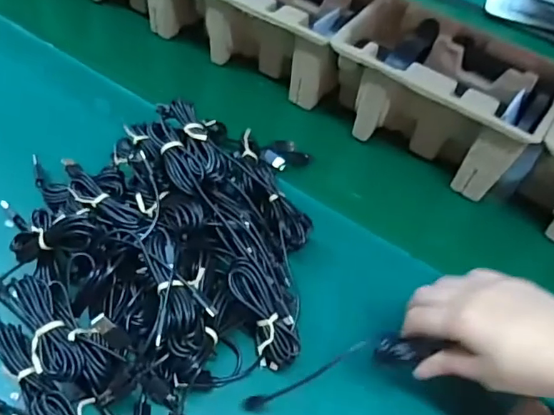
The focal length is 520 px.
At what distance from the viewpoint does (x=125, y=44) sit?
0.78m

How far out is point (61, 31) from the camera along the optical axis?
2.704ft

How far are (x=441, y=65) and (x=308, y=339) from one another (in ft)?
1.15

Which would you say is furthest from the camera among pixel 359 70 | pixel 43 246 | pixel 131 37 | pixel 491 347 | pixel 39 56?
pixel 131 37

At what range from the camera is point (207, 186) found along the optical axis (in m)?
0.46

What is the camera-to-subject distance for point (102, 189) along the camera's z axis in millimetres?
468

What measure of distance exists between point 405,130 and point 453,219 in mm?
121

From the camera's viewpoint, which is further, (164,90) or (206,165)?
(164,90)

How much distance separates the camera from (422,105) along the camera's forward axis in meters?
0.57

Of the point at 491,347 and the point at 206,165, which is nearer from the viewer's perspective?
the point at 491,347

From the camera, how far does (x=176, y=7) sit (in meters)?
0.69

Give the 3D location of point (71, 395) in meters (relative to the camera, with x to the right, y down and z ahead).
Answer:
(-0.161, 0.146, 0.385)

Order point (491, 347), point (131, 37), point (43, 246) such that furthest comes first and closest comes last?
1. point (131, 37)
2. point (43, 246)
3. point (491, 347)

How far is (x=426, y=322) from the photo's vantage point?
380 millimetres

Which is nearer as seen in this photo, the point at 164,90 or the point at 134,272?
the point at 134,272

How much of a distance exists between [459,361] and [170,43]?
0.57 meters

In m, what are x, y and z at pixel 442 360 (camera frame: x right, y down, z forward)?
(0.118, 0.112, 0.393)

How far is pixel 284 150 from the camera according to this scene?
1.963 ft

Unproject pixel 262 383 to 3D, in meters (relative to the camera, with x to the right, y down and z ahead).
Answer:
(-0.014, 0.147, 0.430)

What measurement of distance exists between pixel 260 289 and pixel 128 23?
0.52 m

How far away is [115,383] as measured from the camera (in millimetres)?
365

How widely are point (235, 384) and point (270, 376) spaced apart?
0.105ft

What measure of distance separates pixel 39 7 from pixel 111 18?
0.494 feet
